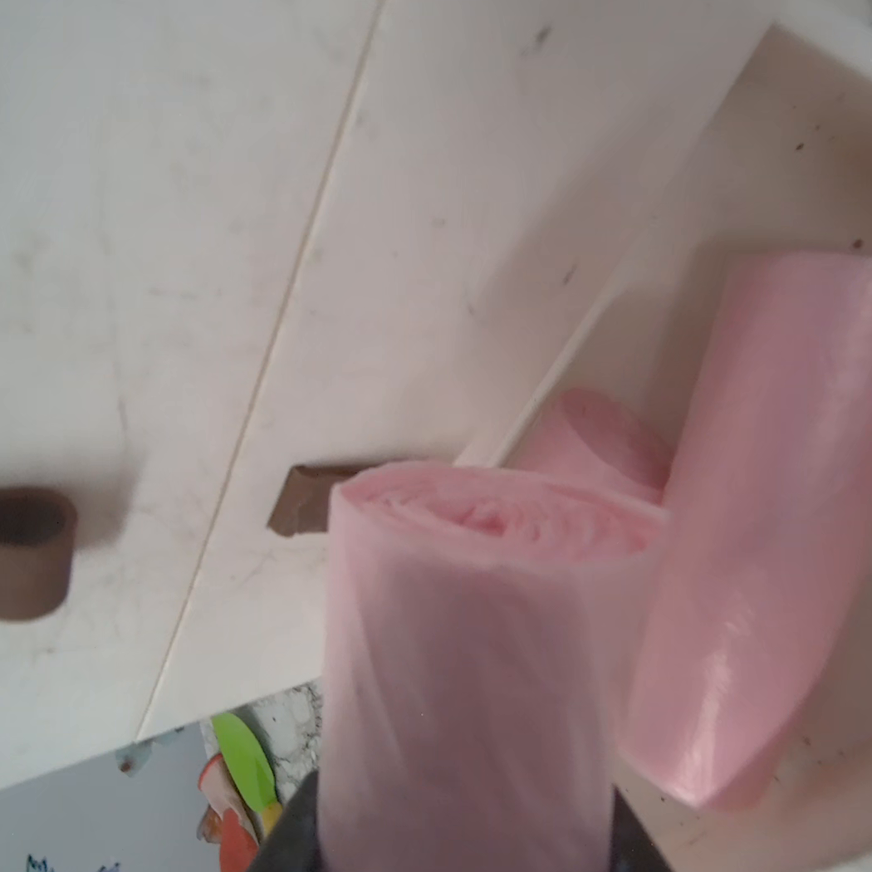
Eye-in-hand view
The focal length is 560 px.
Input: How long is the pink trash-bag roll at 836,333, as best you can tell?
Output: 13.0 cm.
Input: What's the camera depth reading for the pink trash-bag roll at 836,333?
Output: I'd estimate 12.1 cm.
